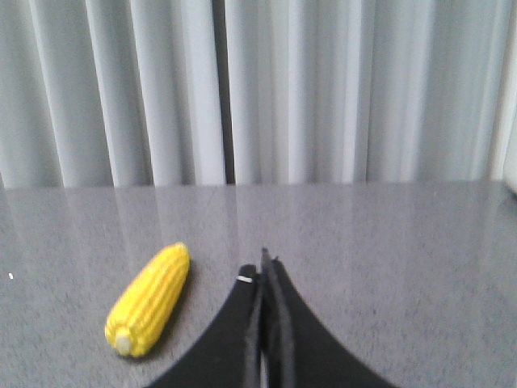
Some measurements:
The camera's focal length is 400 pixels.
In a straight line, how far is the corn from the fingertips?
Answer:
0.285 m
